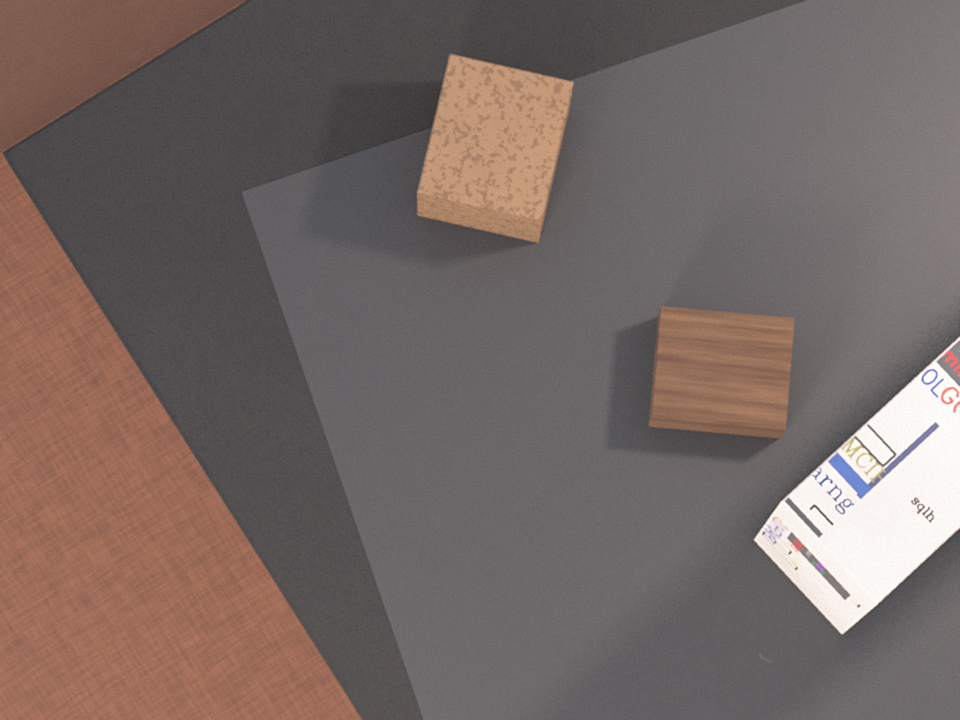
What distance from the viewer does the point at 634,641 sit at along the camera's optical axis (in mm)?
1979

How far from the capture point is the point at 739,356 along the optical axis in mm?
1968

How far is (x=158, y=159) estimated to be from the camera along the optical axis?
2.010 meters

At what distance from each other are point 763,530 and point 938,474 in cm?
13.1

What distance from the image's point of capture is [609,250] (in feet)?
6.580

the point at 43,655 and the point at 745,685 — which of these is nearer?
the point at 745,685

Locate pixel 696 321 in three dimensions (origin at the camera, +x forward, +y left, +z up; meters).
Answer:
(1.970, -0.101, 0.018)

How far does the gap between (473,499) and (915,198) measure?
0.836ft

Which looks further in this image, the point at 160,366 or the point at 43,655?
the point at 43,655

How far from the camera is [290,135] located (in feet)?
6.602

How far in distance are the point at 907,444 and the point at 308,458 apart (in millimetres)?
310

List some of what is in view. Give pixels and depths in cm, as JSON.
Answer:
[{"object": "box", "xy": [494, 148], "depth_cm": 195.1}]

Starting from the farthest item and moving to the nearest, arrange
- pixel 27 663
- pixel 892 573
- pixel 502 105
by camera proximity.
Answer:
pixel 27 663 > pixel 502 105 > pixel 892 573

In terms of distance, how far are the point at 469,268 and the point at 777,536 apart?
0.206 m

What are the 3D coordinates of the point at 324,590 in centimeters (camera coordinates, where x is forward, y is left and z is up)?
(198.1, 7.3, -10.8)

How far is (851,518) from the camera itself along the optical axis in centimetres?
182.6

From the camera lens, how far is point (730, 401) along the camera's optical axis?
1.964m

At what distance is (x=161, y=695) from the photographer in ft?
9.497
